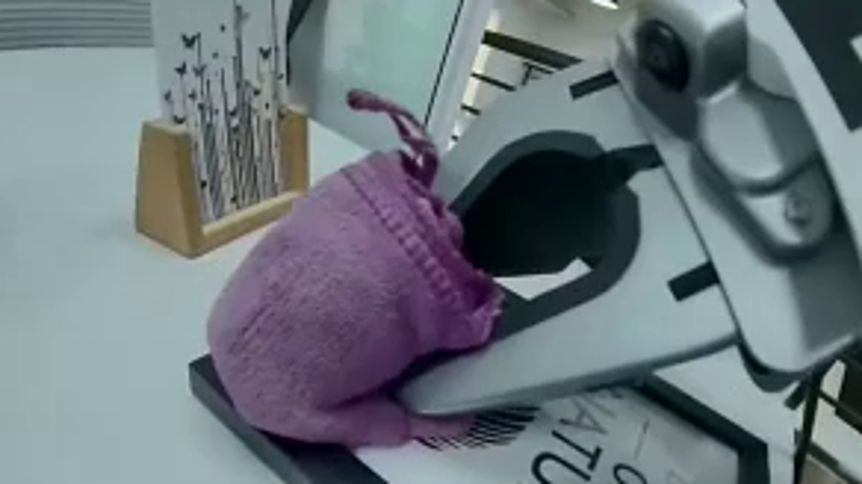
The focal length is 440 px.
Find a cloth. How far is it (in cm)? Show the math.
Pixel: (355, 311)
Edges: (238, 267), (486, 273)
Apparent span = √((486 - 238)² + (273 - 267)²) = 248 px
Physical span ≈ 7.1 cm
Depth = focal length × physical span / apparent span = 440 × 7.1 / 248 = 12.6 cm
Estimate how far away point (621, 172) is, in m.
0.133
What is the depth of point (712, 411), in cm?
19.8
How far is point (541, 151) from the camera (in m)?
0.139
